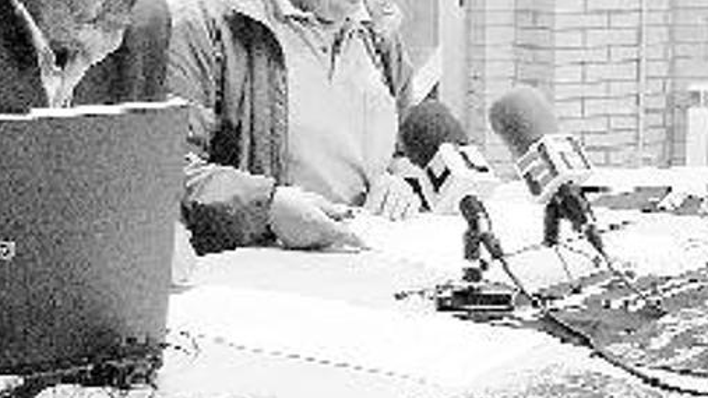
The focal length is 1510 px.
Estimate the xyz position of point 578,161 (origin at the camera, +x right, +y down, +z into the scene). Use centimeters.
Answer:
(28, -5, 186)

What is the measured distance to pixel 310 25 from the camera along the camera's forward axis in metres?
2.73

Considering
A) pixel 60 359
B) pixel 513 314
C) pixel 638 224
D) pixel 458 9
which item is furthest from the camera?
pixel 458 9

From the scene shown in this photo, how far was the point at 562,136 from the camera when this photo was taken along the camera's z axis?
189cm

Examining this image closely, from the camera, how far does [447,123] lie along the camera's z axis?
230 cm

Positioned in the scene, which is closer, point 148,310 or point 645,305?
point 148,310

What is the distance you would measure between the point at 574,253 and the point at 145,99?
2.17 feet

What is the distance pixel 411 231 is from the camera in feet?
7.73

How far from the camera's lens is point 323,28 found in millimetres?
2746

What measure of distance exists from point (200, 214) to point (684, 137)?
3.08m

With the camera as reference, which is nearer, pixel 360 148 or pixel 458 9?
pixel 360 148

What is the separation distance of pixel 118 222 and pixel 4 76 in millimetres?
516

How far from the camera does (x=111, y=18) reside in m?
1.99

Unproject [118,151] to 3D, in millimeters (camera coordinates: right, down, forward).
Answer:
(-217, -44, 1382)

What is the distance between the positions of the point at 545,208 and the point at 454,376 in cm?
53

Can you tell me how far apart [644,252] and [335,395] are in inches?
32.7

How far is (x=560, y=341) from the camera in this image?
1706mm

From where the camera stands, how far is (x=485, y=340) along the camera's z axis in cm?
169

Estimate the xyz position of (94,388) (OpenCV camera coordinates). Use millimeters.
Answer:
(-220, 161, 1278)

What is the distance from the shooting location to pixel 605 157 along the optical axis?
5.05 m

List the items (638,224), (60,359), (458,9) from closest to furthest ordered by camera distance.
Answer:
1. (60,359)
2. (638,224)
3. (458,9)

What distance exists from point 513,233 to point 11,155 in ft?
3.73

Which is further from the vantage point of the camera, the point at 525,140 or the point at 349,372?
the point at 525,140
